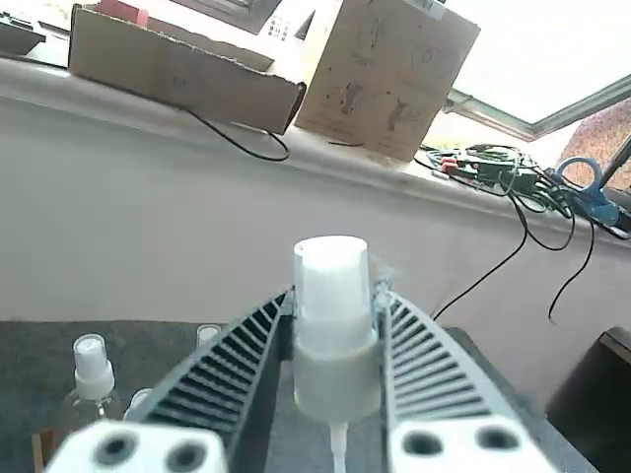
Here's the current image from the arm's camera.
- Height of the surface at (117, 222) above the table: 12.7 centimeters.
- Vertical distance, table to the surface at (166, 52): 30.6 centimeters.
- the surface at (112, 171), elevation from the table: 18.2 centimeters.
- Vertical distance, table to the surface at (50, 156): 18.6 centimeters.
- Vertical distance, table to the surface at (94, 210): 13.8 centimeters.
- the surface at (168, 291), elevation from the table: 4.6 centimeters.
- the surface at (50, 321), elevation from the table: 0.0 centimeters.
